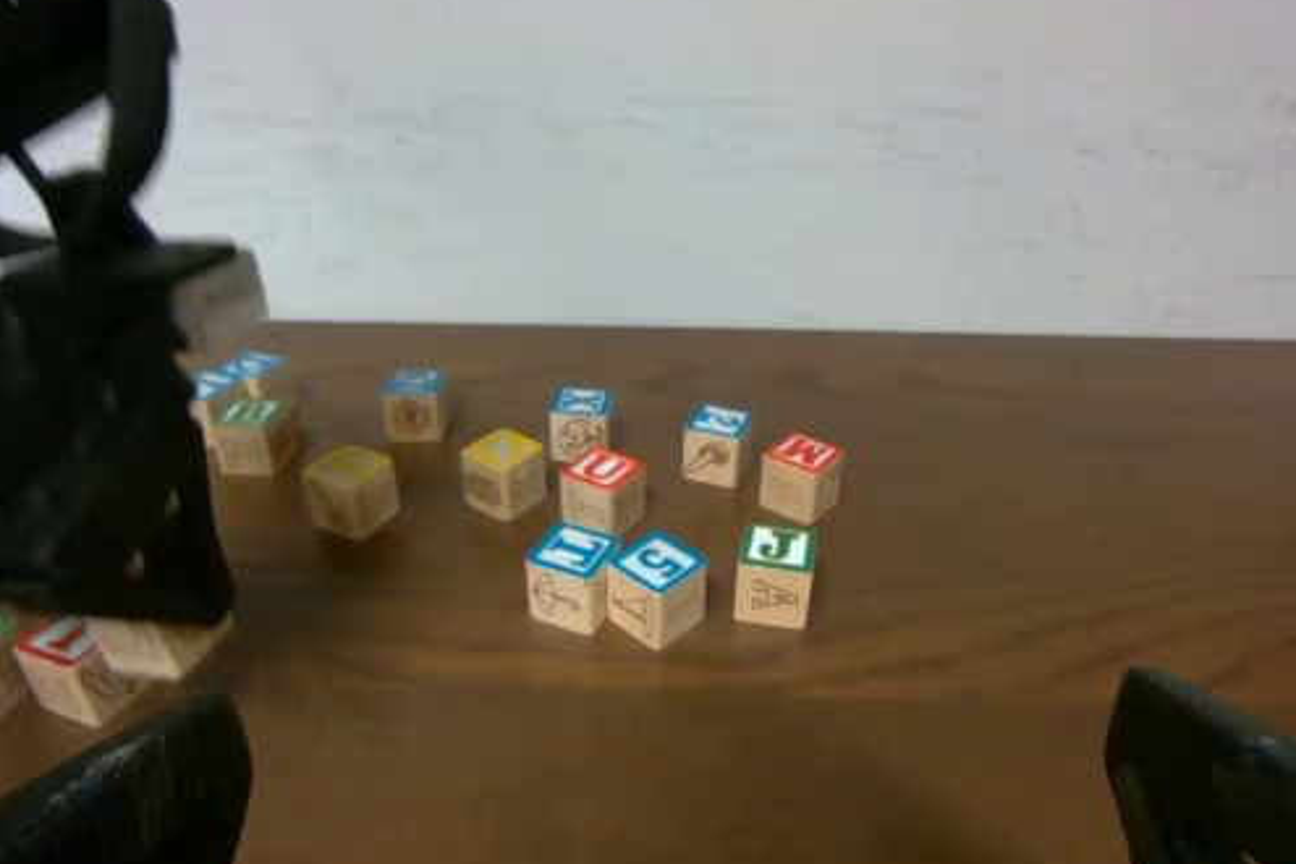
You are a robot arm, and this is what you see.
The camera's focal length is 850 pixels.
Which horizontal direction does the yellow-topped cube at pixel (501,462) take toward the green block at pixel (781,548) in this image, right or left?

Right.

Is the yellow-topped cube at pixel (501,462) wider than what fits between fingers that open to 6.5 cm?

No.

